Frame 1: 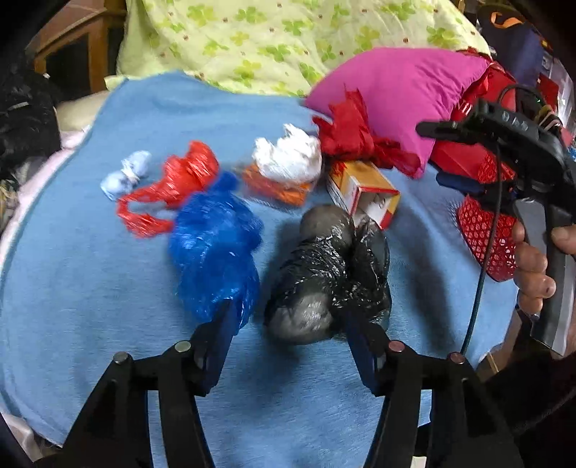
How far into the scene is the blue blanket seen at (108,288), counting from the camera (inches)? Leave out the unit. 5.6
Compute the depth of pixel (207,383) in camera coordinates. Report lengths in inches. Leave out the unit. 2.6
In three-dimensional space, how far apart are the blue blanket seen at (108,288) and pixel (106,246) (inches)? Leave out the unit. 1.9
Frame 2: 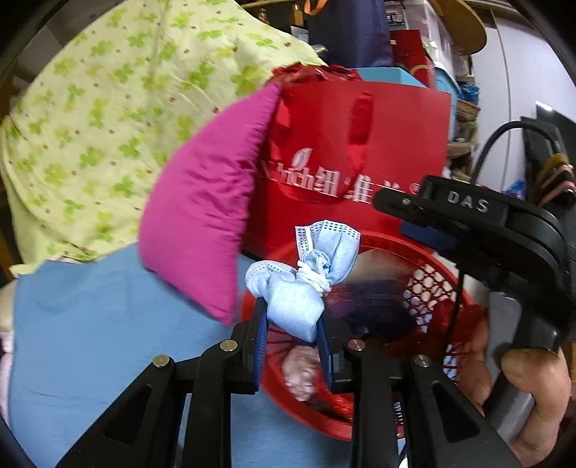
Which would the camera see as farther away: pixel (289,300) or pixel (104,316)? pixel (104,316)
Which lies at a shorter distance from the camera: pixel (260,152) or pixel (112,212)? pixel (260,152)
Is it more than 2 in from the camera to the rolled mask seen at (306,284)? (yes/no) yes
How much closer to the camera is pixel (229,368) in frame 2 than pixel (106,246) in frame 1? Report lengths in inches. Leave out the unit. 3.7
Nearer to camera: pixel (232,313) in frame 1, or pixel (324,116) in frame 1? pixel (232,313) in frame 1
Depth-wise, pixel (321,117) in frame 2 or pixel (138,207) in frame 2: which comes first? pixel (321,117) in frame 2
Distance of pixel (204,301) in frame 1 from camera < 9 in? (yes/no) yes
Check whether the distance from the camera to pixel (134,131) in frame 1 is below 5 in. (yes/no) no
